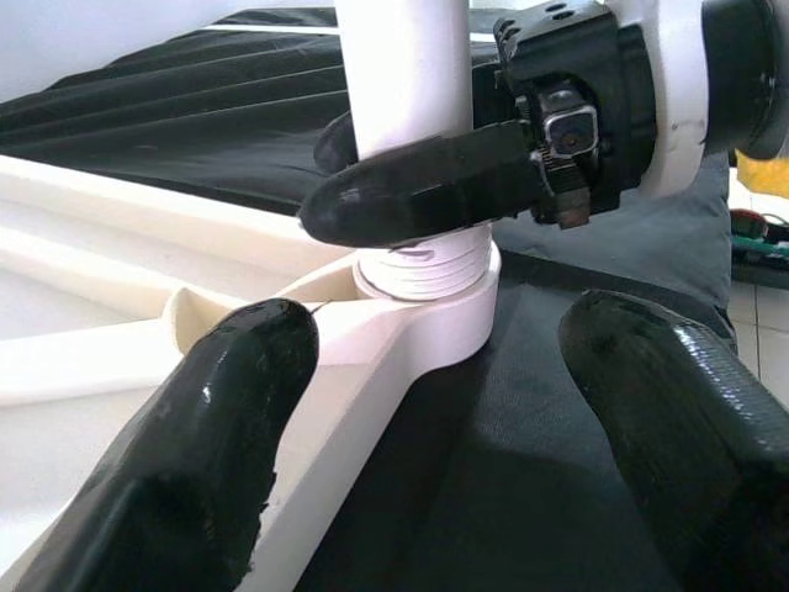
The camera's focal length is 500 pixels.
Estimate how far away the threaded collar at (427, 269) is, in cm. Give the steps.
Real size: about 5.3 cm
Edge pixels: (361, 283), (490, 256)
Size in pixels = sqrt((490 - 361)^2 + (283 - 256)^2) = 132 px
Distance = focal length * real size / size in pixels = 500 * 5.3 / 132 = 20.1 cm
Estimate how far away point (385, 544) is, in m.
0.168
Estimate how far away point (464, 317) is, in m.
0.203
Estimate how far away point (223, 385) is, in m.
0.067
